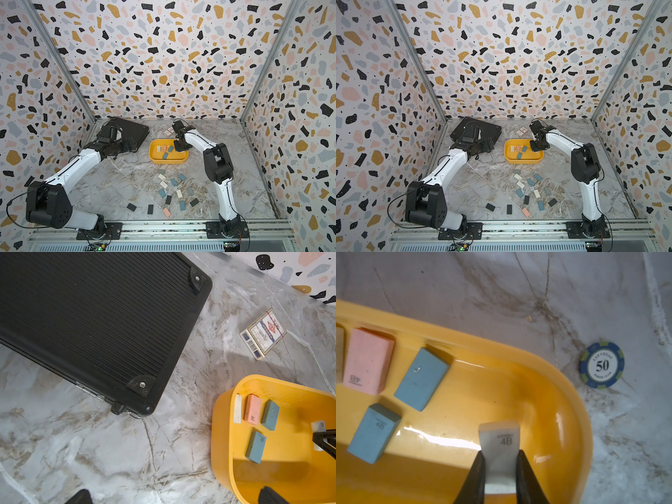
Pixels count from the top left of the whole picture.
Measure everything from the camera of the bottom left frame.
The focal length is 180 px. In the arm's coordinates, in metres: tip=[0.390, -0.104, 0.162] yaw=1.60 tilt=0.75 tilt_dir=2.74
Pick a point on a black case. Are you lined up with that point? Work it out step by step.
Black case: pixel (64, 316)
Spot straight below the gripper: (134, 460)
Gap right in the picture ≈ -0.083 m
Gap up in the picture ≈ 0.138 m
Picture right, in the arm's axes = (cos(yaw), sin(yaw)) = (cos(1.60), sin(1.60)) = (-0.029, 1.000)
Picture up, in the arm's axes = (-sin(yaw), cos(yaw)) = (-1.000, -0.029)
Move = gap right × picture right + gap up × picture up = -0.083 × (-0.029, 1.000) + 0.138 × (-1.000, -0.029) = (-0.136, -0.087) m
Target = tip + move = (0.390, -0.104) + (-0.136, -0.087) = (0.254, -0.191) m
Distance to move = √((-0.136)² + (-0.087)²) = 0.161 m
Lined up (within 0.02 m)? 0.161 ≥ 0.02, so no
